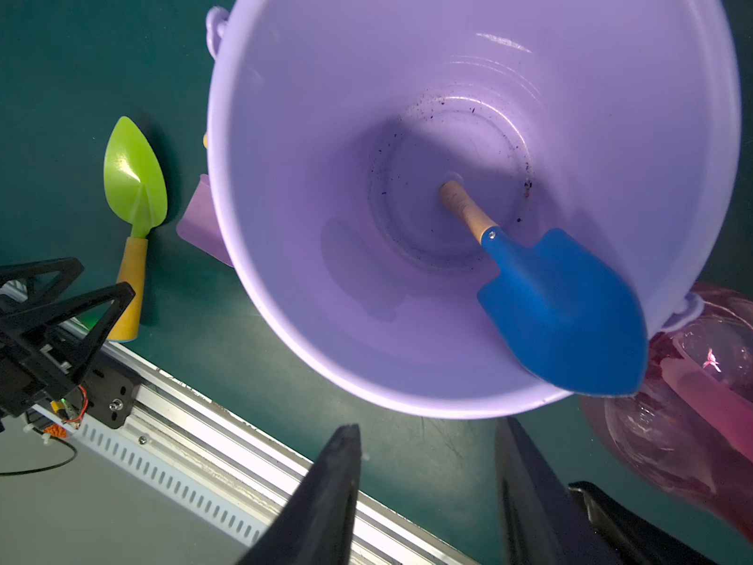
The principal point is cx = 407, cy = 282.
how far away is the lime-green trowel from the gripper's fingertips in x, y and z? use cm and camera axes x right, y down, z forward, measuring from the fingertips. [-28.2, -12.9, 22.3]
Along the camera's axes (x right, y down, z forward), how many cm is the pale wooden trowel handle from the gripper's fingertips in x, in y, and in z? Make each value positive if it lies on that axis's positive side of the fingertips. [3.6, -9.9, 16.2]
